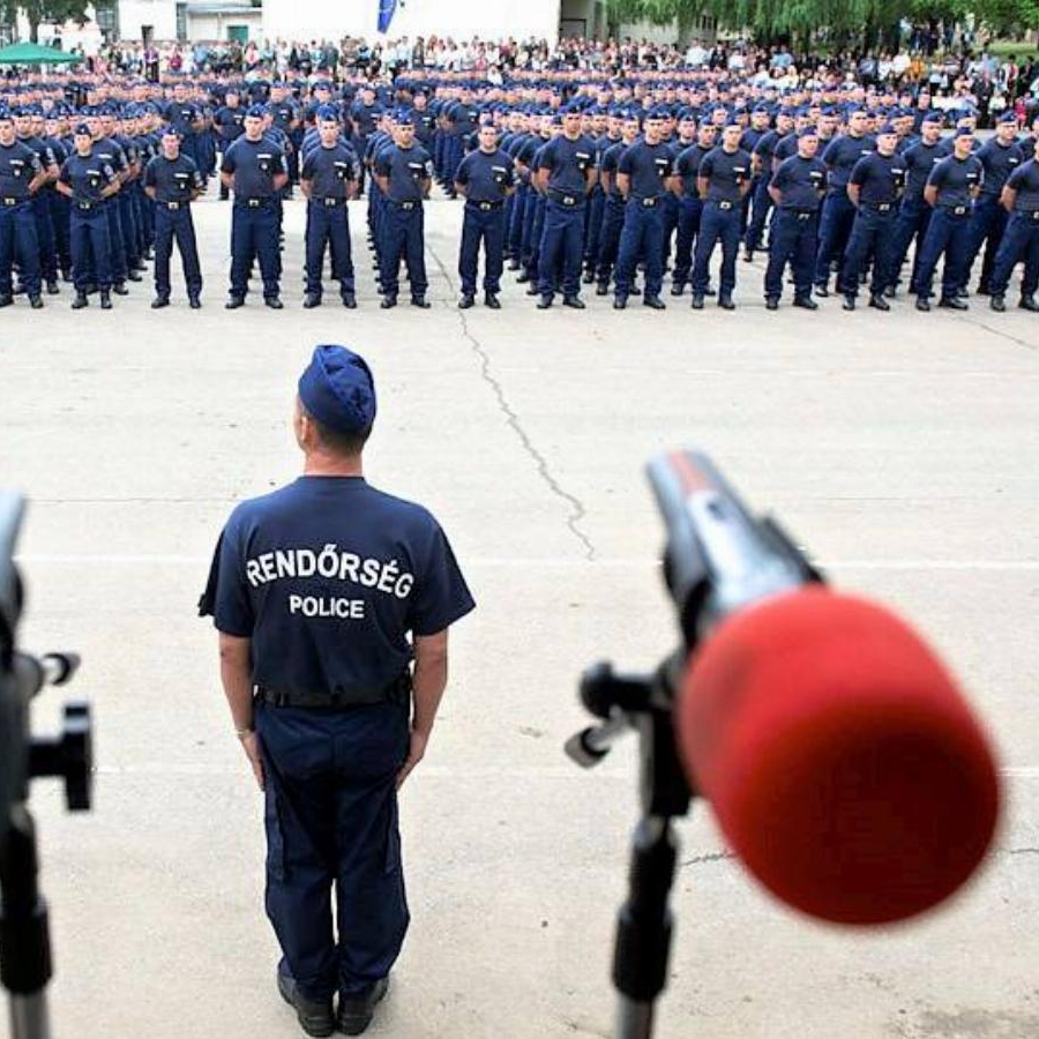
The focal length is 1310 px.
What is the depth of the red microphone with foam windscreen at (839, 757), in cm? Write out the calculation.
Endpoints: (839, 592), (842, 926)
Actual size ≈ 24.6 cm
Size in the image = sqrt((842 - 839)^2 + (926 - 592)^2) = 334 px
Depth = focal length * actual size / size in the image = 1310 * 24.6 / 334 = 96.5 cm
